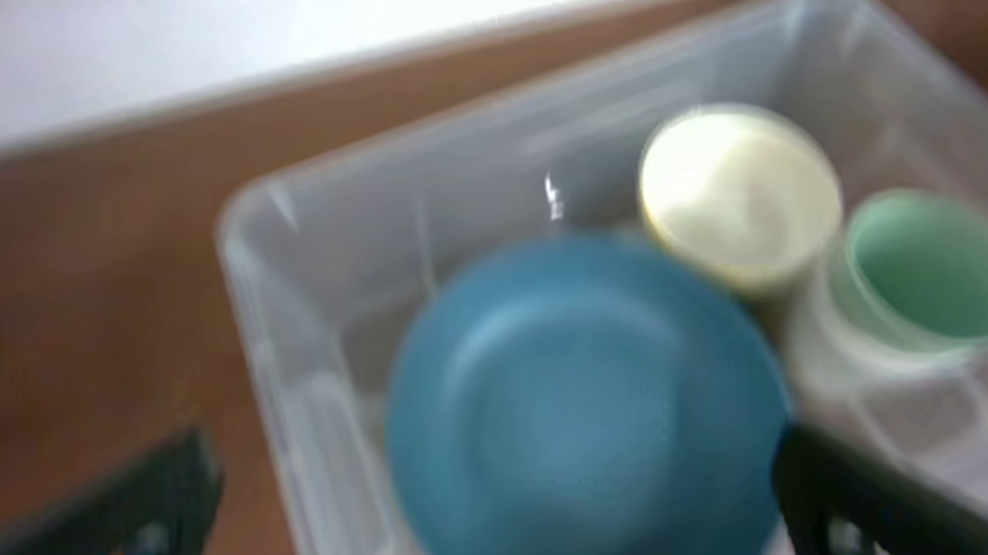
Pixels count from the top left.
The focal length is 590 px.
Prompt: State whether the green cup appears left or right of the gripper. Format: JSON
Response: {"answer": "right"}

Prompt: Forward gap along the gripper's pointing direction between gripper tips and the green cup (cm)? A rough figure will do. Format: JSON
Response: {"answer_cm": 19}

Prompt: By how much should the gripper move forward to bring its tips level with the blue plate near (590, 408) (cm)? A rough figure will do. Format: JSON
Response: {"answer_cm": 19}

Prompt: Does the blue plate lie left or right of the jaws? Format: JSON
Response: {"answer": "right"}

